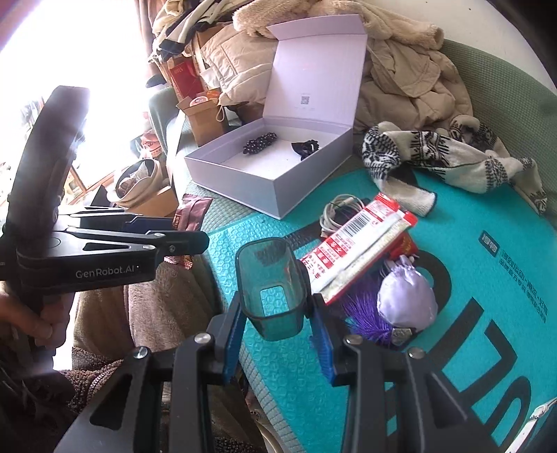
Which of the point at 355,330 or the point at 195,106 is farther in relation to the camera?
the point at 195,106

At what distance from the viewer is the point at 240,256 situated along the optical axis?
0.366 feet

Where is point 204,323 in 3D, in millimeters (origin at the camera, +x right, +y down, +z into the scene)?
(-84, 96, 227)

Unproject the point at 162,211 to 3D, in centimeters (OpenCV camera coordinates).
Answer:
(-40.2, -10.4, 67.1)

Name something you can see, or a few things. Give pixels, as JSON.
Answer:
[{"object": "teal mat", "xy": [470, 227]}, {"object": "small clear dark cup", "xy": [270, 286]}]

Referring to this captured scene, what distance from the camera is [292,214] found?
284mm

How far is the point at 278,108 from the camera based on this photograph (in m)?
0.420

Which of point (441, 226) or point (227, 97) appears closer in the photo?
point (441, 226)

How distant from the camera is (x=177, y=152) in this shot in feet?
1.900

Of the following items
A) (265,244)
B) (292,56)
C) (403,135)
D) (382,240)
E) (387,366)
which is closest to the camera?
(387,366)

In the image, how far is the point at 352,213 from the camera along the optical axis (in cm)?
26.7

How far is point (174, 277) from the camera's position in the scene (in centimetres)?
23.7

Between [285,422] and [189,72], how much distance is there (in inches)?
47.80

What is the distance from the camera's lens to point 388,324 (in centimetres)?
15.5

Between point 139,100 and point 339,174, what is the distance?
1.724 m

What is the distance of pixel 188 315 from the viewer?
22.1 centimetres

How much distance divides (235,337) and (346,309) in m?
0.135

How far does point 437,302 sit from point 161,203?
76.7 centimetres
